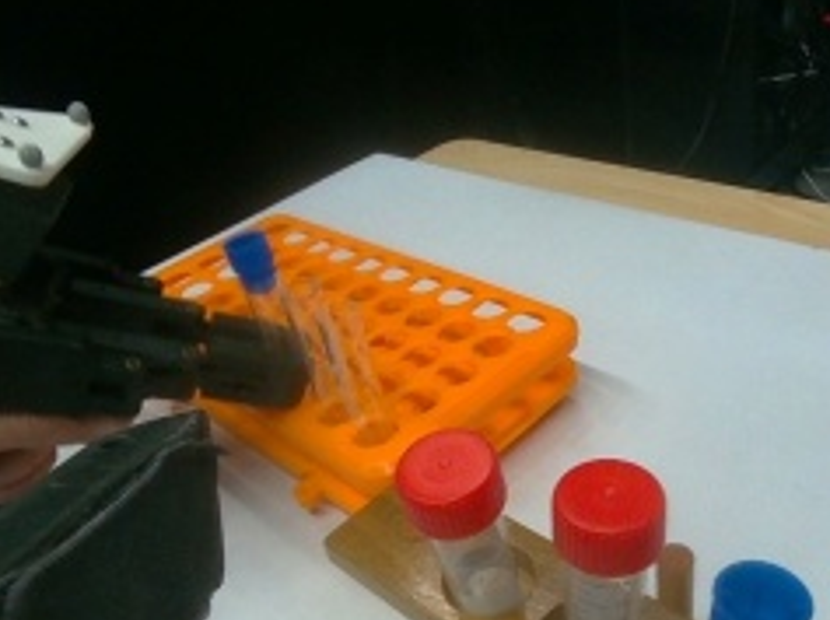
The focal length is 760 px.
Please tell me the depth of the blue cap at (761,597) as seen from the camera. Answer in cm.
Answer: 12.8 cm
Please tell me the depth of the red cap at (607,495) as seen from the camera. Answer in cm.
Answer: 13.7 cm
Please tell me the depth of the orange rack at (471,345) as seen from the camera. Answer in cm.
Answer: 33.1 cm
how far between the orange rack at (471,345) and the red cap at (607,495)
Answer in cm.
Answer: 20.1 cm
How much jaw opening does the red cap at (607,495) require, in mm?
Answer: 19 mm
